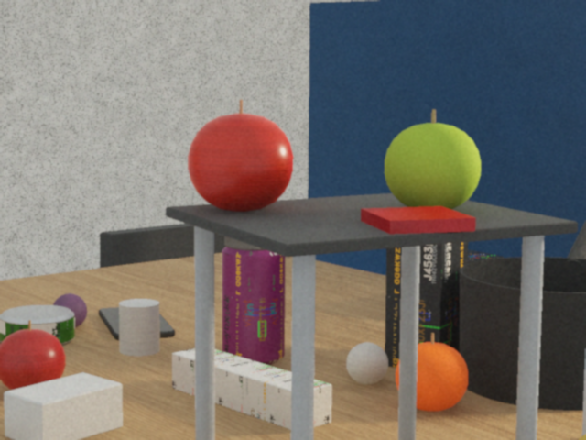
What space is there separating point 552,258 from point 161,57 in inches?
138.29

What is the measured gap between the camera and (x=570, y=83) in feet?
5.557

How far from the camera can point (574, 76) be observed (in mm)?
1688

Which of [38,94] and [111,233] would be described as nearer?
[111,233]

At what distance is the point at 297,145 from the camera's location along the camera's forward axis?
504.9cm

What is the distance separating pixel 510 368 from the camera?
118.9cm

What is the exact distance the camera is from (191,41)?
4.760 metres

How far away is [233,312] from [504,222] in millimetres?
519

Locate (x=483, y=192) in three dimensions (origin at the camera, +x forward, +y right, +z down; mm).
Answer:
(1835, 285, -40)

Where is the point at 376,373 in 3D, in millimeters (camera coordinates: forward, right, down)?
(1240, 85, 155)

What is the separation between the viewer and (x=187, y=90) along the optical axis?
4777mm

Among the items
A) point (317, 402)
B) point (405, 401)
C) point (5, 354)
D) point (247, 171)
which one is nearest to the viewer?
point (247, 171)

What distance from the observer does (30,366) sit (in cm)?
118.4

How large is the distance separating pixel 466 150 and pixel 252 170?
15.4cm

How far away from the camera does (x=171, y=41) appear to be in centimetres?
471.9

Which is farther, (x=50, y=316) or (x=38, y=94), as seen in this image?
(x=38, y=94)

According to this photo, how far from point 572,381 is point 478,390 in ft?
0.325
